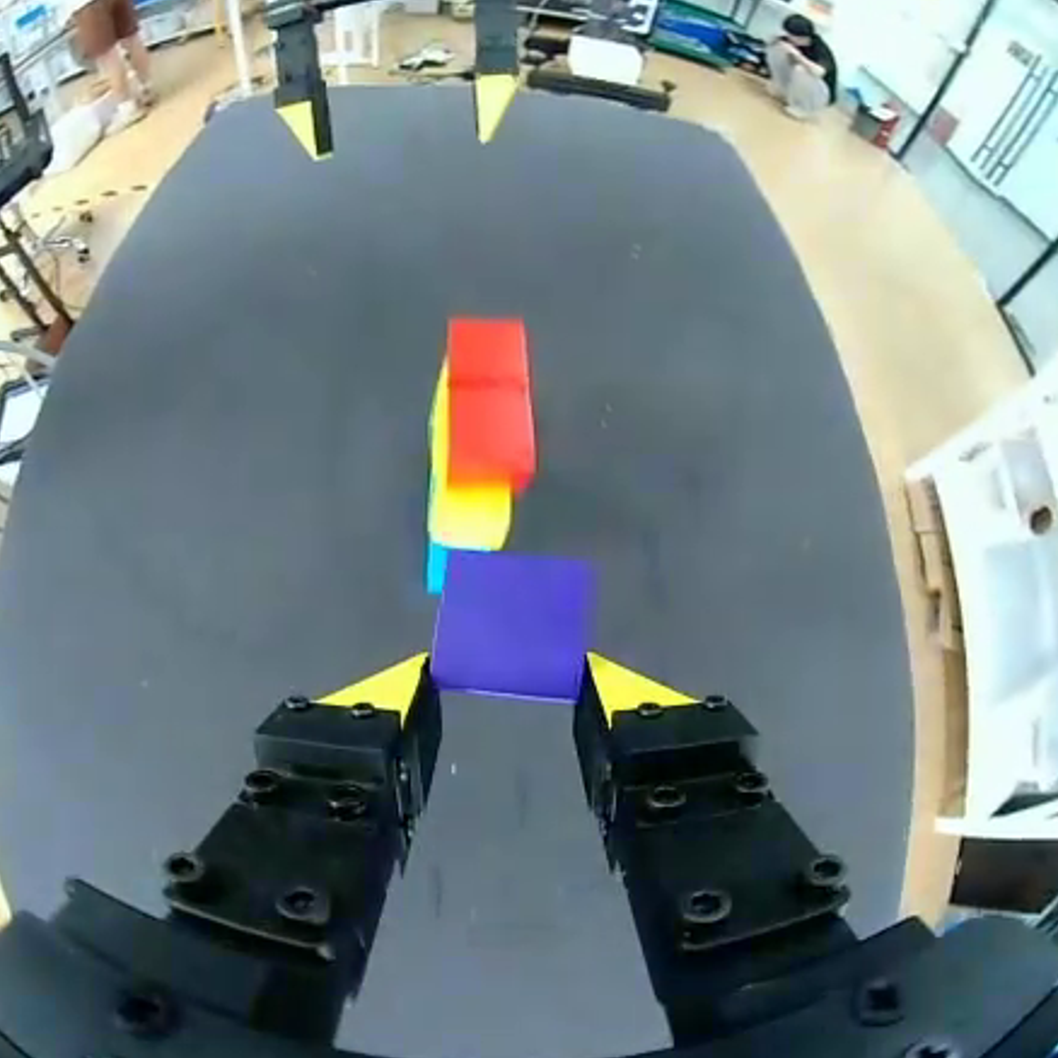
(1) To pick up the purple cube, how wide is it across? No need to be exact. Not visible? Then just say "NOT_FOUND".
Solution: 0.03 metres
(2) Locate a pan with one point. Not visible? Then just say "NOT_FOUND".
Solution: NOT_FOUND
